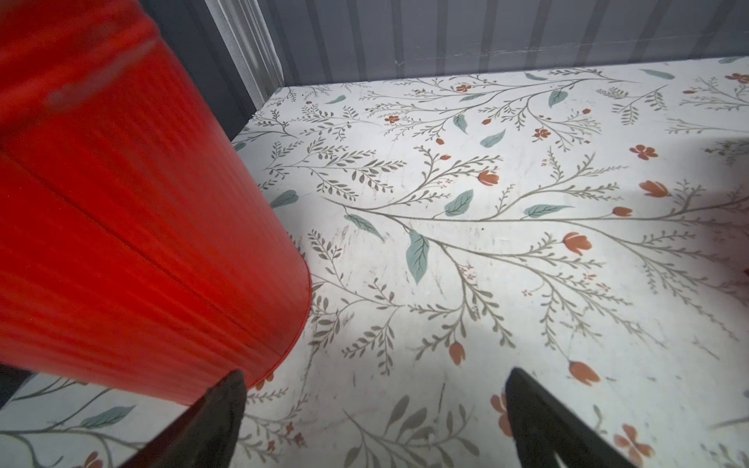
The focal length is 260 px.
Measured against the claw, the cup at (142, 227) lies left.
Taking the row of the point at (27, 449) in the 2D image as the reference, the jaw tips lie above it.
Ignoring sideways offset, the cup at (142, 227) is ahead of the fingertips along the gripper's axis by 0.6cm.
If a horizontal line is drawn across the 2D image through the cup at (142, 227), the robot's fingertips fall below it.
